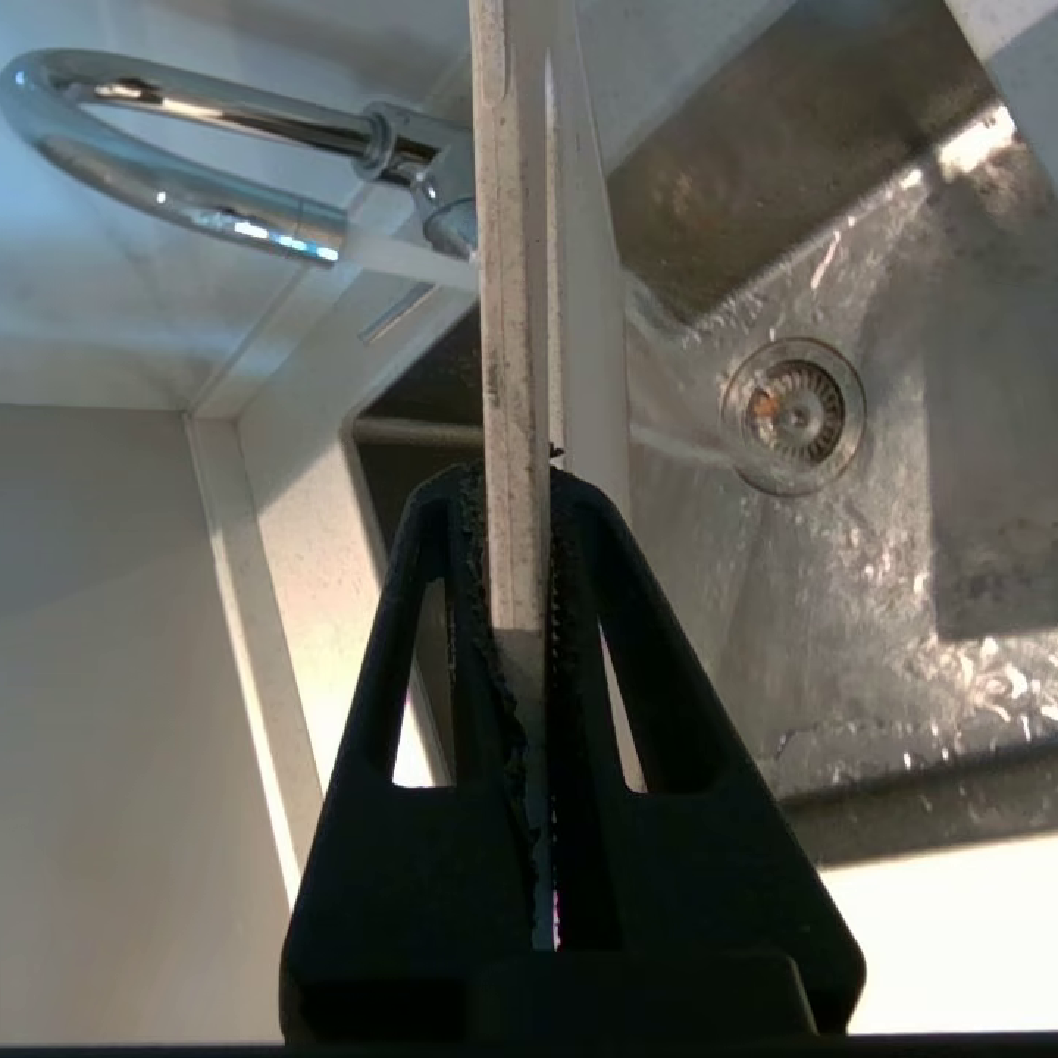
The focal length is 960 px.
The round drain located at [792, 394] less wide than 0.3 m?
Yep.

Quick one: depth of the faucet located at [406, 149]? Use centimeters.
About 54 cm.

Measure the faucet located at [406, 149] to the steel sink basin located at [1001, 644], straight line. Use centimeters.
Roughly 47 cm in a straight line.

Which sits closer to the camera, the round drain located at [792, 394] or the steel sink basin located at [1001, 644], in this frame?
The steel sink basin.

